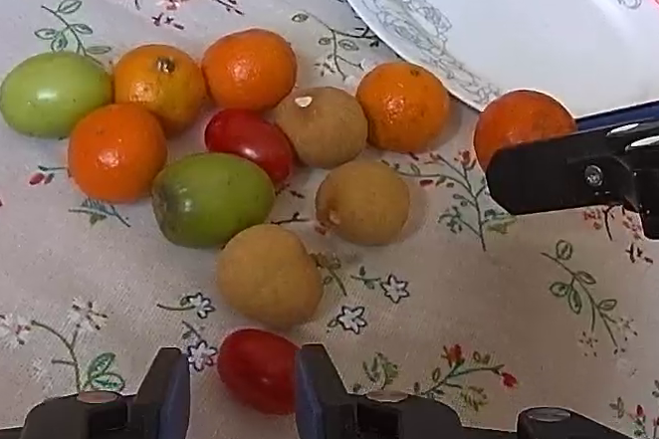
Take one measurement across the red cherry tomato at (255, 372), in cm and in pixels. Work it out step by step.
Physical size ≈ 2.1 cm
Edges: (254, 409), (257, 329)
Apparent size = √((257 - 254)² + (409 - 329)²) = 80 px
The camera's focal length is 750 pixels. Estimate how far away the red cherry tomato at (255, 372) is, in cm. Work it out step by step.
Depth = focal length · physical size / apparent size = 750 · 2.1 / 80 = 19.7 cm
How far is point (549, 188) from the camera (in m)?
0.173
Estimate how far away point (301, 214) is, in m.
0.240
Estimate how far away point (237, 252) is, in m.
0.203
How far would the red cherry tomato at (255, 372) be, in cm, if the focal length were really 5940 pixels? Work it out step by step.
Depth = focal length · physical size / apparent size = 5940 · 2.1 / 80 = 155.9 cm
